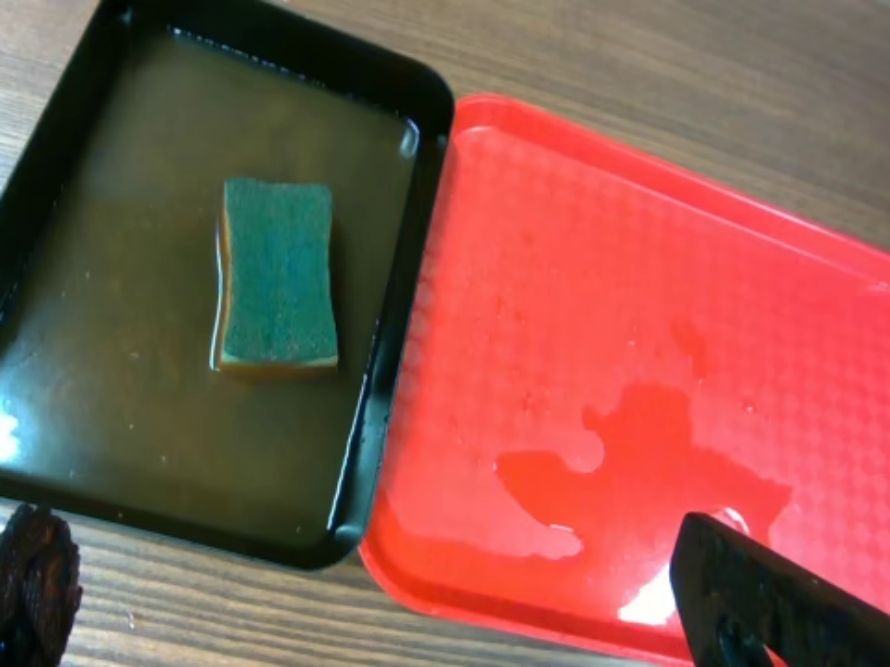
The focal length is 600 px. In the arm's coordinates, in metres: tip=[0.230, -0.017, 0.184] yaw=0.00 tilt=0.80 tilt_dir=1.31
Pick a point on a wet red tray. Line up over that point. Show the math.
Wet red tray: at (679, 358)
Going straight down, the gripper lands at: (256, 534)
Gap right in the image ≈ 0.250 m
Gap up in the image ≈ 0.103 m
Image right, in the arm's axes = (cos(yaw), sin(yaw)) = (cos(0.00), sin(0.00)) = (1.000, 0.000)
Image up, in the arm's axes = (-sin(yaw), cos(yaw)) = (0.000, 1.000)
Move = gap right · image right + gap up · image up = 0.250 · (1.000, 0.000) + 0.103 · (0.000, 1.000) = (0.250, 0.103) m
Goal = tip + move = (0.230, -0.017) + (0.250, 0.103) = (0.480, 0.086) m
Distance to move = √(0.250² + 0.103²) = 0.270 m
Lined up before moving (within 0.02 m)? 0.270 ≥ 0.02, so no
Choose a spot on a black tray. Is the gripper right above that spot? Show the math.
Black tray: at (305, 54)
Going straight down, the gripper lands at: (256, 534)
Gap right in the image ≈ 0.008 m
Gap up in the image ≈ 0.255 m
Image right, in the arm's axes = (cos(yaw), sin(yaw)) = (cos(0.00), sin(0.00)) = (1.000, 0.000)
Image up, in the arm's axes = (-sin(yaw), cos(yaw)) = (0.000, 1.000)
Move = gap right · image right + gap up · image up = 0.008 · (1.000, 0.000) + 0.255 · (0.000, 1.000) = (0.008, 0.255) m
Goal = tip + move = (0.230, -0.017) + (0.008, 0.255) = (0.238, 0.238) m
Distance to move = √(0.008² + 0.255²) = 0.255 m
Lined up (within 0.02 m)? 0.255 ≥ 0.02, so no
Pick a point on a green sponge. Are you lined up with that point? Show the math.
Green sponge: at (275, 321)
Going straight down, the gripper lands at: (256, 534)
Gap right in the image ≈ 0.000 m
Gap up in the image ≈ 0.093 m
Image right, in the arm's axes = (cos(yaw), sin(yaw)) = (cos(0.00), sin(0.00)) = (1.000, 0.000)
Image up, in the arm's axes = (-sin(yaw), cos(yaw)) = (0.000, 1.000)
Move = gap right · image right + gap up · image up = 0.000 · (1.000, 0.000) + 0.093 · (0.000, 1.000) = (0.000, 0.093) m
Goal = tip + move = (0.230, -0.017) + (0.000, 0.093) = (0.230, 0.076) m
Distance to move = √(0.000² + 0.093²) = 0.093 m
Lined up (within 0.02 m)? 0.093 ≥ 0.02, so no
